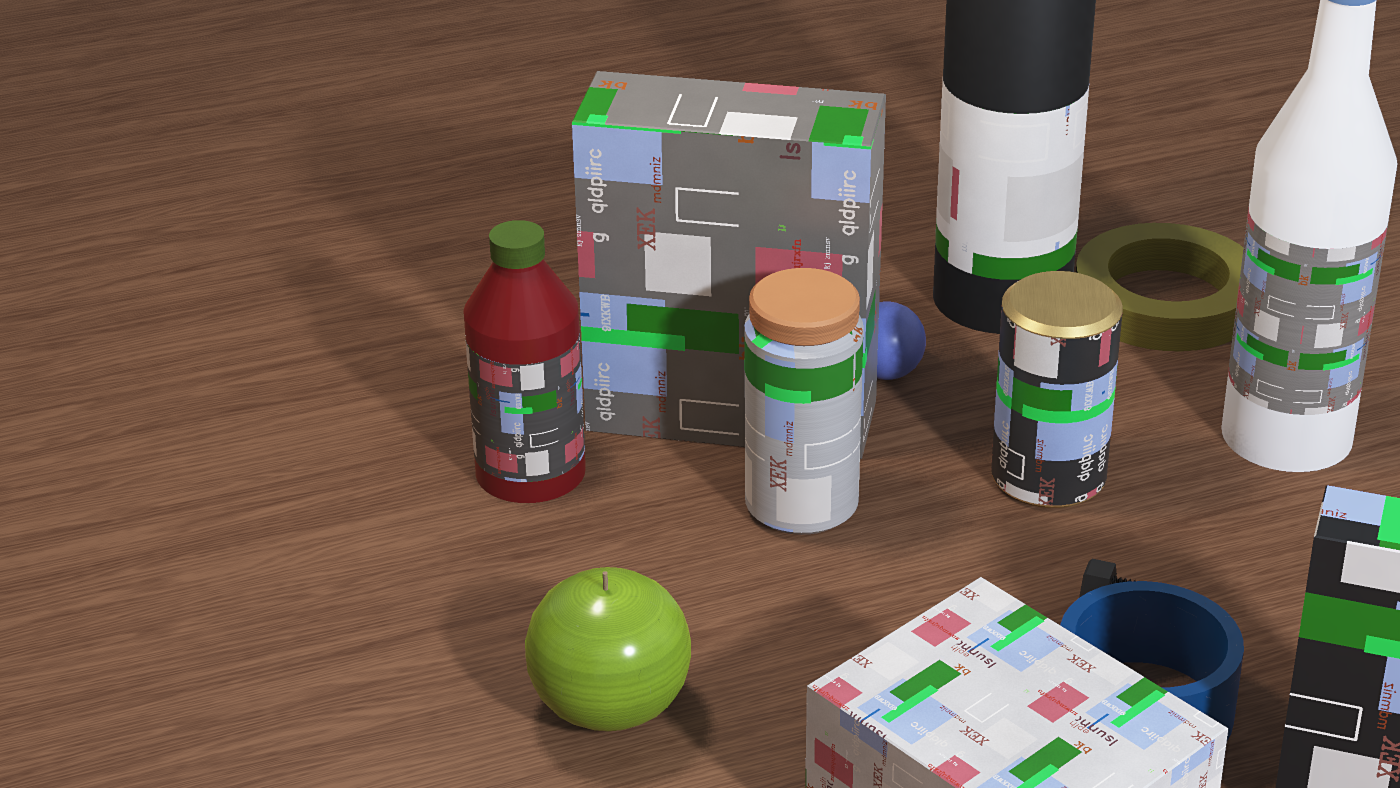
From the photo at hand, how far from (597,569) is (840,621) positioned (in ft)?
0.499

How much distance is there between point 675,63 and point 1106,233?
40.6 cm

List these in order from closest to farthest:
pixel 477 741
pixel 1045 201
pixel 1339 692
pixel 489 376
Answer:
1. pixel 1339 692
2. pixel 477 741
3. pixel 489 376
4. pixel 1045 201

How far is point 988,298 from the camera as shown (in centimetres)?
161.1

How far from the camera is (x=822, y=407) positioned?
1401 millimetres

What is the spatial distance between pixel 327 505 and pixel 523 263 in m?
0.191

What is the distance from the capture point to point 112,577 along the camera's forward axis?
4.694ft

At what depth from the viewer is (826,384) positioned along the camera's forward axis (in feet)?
4.572

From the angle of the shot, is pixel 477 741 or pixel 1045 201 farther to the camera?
pixel 1045 201

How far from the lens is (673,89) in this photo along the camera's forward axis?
1452 millimetres

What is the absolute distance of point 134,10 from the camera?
2.018 meters

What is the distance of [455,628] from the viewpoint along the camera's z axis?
1.391 m

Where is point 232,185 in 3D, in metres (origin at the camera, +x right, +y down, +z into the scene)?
(-0.322, -0.143, 1.789)

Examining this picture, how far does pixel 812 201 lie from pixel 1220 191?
0.452 metres

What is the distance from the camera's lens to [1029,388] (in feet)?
4.688

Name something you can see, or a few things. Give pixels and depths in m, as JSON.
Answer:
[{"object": "bottle", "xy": [524, 372], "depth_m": 1.432}, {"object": "jar", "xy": [803, 400], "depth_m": 1.397}]

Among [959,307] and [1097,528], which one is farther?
[959,307]

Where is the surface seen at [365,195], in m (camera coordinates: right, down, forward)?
(-0.228, -0.136, 1.776)
